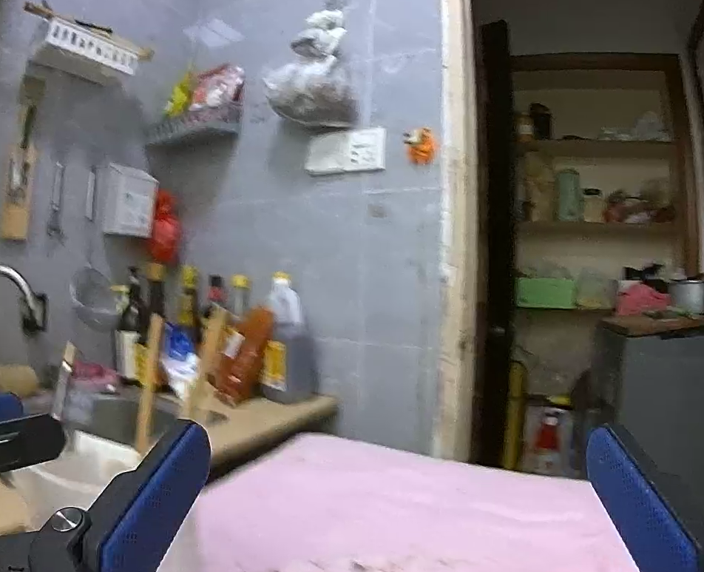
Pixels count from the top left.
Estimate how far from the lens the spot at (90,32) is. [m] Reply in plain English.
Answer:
0.75 m.
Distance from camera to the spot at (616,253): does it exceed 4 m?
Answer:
no
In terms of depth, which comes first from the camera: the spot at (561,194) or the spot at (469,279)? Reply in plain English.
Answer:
That would be the spot at (469,279).
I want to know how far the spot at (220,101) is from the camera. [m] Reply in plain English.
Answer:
0.98 m from the camera.
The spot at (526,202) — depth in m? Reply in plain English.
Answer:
I'd estimate 1.96 m.
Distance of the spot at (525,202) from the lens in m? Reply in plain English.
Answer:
1.96 m, roughly.
